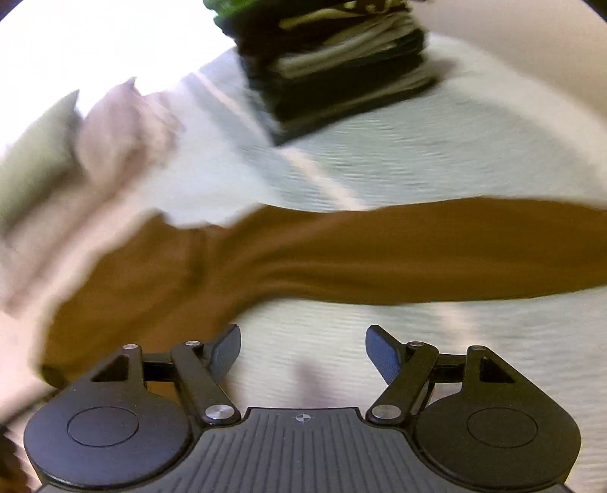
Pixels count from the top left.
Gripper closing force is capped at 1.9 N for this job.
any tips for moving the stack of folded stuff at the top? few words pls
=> support from below, keep it level
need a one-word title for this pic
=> Laundry
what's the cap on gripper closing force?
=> 1.9 N
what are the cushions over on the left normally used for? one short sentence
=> They are normally used to rest or lean on.
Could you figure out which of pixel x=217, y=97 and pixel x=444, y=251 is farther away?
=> Pixel x=217, y=97.
